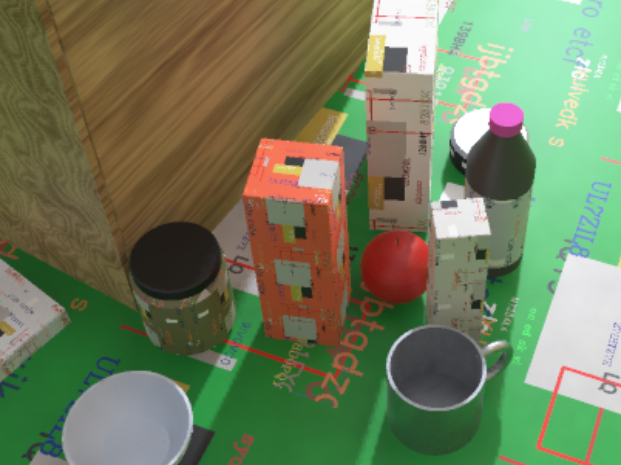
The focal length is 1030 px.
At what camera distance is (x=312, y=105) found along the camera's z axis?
116.3 centimetres

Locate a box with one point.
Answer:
(402, 93)

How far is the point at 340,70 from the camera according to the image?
3.897 feet

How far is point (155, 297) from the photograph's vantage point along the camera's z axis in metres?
0.918

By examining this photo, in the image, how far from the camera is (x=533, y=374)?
0.947m

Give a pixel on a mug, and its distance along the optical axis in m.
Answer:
(439, 380), 0.946 m

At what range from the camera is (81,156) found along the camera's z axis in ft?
2.810

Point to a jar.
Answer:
(183, 288)

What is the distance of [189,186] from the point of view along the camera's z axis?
100.2cm

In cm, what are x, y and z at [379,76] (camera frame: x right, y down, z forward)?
(6.0, -13.7, 89.9)

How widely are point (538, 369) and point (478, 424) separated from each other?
87 millimetres

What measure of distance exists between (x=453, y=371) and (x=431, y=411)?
0.102 meters

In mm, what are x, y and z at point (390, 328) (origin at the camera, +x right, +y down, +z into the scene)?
(76, 91, 990)

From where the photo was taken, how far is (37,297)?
101.3 centimetres

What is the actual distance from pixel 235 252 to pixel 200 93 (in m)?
0.185

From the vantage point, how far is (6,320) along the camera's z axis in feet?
3.276

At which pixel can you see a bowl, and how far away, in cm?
(127, 431), 93.6 cm

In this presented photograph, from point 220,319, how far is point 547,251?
1.100 feet
